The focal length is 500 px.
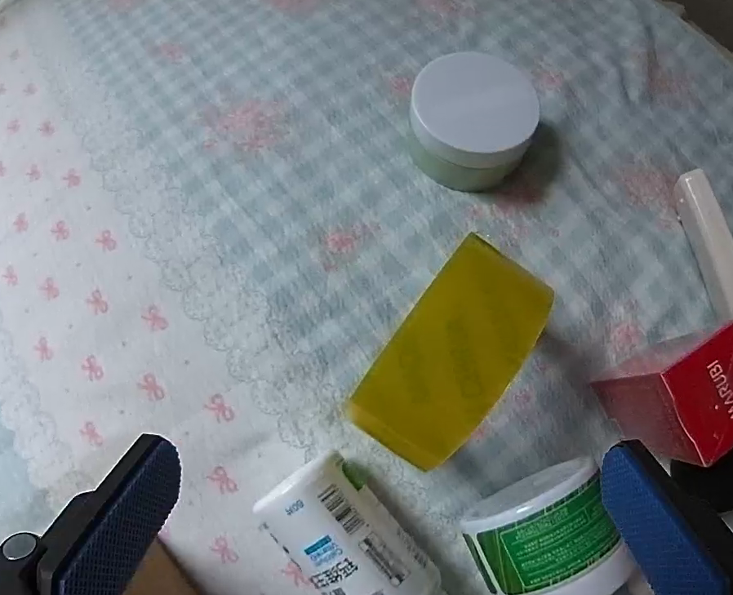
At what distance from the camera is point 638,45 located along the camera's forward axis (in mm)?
270

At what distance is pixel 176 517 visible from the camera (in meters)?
0.222

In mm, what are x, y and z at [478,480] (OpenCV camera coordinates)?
(51, 84, 219)

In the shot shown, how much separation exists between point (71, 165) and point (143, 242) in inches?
3.47

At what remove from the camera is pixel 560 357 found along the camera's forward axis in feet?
0.752

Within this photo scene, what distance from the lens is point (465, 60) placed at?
9.13 inches

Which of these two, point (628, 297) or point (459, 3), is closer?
point (628, 297)

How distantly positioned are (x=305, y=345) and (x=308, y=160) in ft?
0.325

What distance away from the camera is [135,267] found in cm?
25.5

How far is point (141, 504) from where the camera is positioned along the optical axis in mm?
89

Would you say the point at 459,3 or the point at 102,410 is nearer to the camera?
the point at 102,410

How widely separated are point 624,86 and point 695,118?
5.1 cm

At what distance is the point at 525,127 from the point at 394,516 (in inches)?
7.52

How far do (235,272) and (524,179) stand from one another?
15.6 centimetres

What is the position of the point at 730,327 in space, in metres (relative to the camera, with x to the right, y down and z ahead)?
(0.128, 0.010, 0.145)

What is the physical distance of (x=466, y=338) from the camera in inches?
6.41

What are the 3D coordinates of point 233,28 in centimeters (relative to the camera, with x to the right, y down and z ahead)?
(-8.9, -17.8, 29.4)

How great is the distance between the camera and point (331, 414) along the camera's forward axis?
0.231 metres

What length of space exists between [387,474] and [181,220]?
169 millimetres

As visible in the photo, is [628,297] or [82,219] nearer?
[628,297]

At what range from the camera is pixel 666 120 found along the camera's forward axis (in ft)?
0.835
